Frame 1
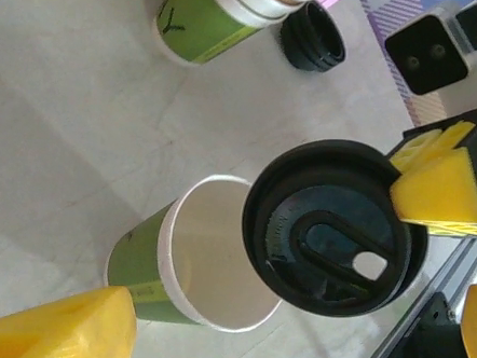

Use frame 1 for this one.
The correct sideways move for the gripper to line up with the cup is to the left.
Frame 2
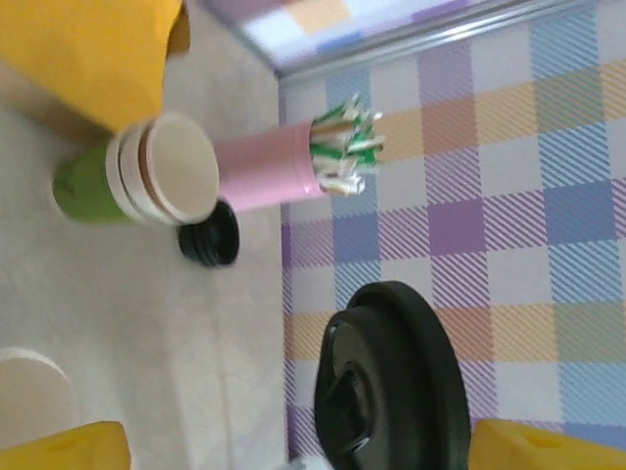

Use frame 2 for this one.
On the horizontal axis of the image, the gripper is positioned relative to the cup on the right.
